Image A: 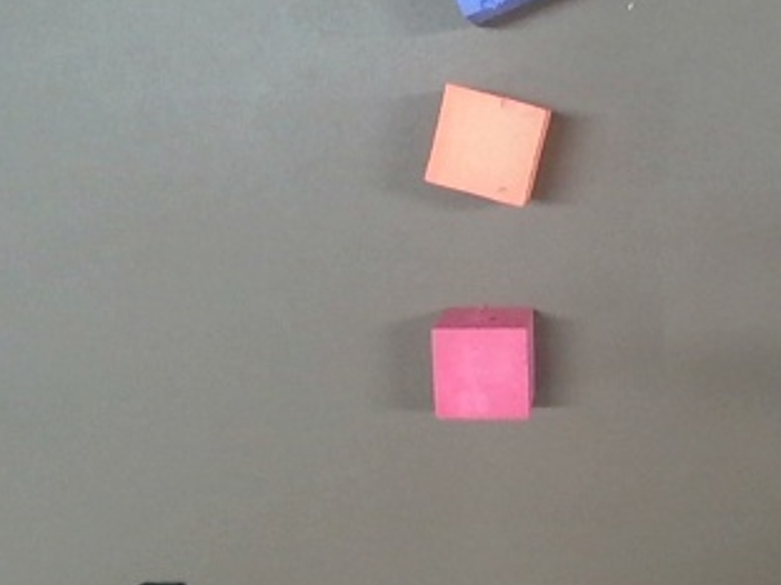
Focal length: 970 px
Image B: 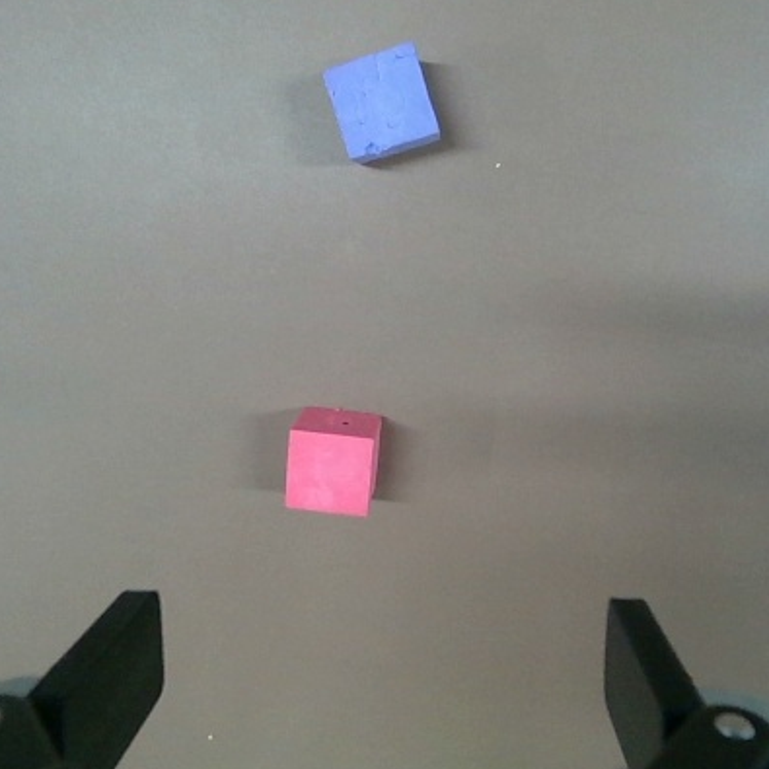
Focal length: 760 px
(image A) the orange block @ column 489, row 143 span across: 6.5 centimetres
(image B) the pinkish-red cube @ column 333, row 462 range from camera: 53.1 centimetres
